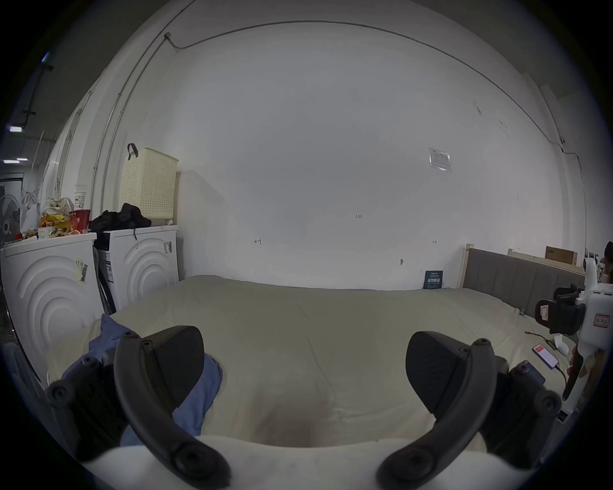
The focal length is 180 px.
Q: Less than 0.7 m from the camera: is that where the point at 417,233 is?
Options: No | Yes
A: No
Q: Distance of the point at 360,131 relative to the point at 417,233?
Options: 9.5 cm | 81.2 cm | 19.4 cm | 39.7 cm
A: 81.2 cm
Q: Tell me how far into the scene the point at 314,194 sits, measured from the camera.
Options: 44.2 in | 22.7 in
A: 44.2 in
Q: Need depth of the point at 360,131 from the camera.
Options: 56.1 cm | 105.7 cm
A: 105.7 cm
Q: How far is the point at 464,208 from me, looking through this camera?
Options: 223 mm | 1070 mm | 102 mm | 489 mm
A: 1070 mm
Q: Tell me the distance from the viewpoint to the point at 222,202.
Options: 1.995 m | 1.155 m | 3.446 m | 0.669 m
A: 1.155 m
